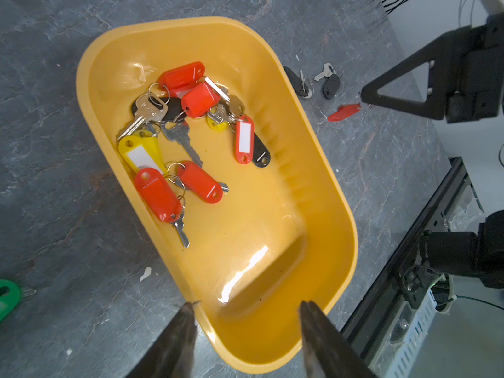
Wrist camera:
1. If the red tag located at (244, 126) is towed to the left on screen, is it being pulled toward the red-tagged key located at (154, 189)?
yes
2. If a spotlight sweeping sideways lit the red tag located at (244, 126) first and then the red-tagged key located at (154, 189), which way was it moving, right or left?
left
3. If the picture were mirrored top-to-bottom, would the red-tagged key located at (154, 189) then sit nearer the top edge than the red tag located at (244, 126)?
yes
